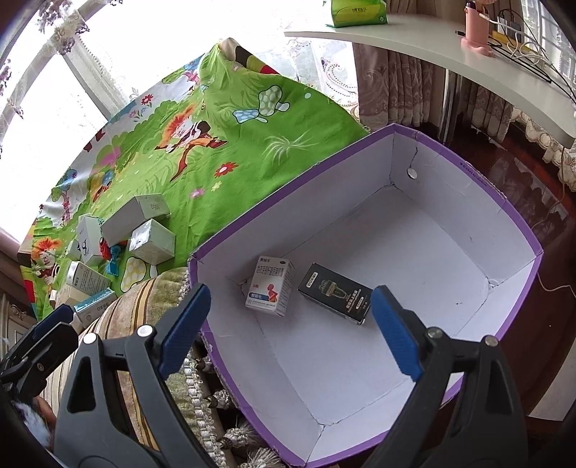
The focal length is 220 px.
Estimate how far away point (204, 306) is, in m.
0.101
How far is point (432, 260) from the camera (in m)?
0.248
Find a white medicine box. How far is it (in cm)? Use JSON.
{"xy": [153, 242], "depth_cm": 20.8}
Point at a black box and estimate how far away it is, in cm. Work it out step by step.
Location: (327, 288)
Endpoints: (328, 309), (344, 276)
Apparent span = √((344 − 328)² + (309 − 276)²) = 37 px
Physical span ≈ 4.0 cm
Depth = focal length × physical span / apparent span = 220 × 4.0 / 37 = 23.8 cm
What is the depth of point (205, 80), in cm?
39.3
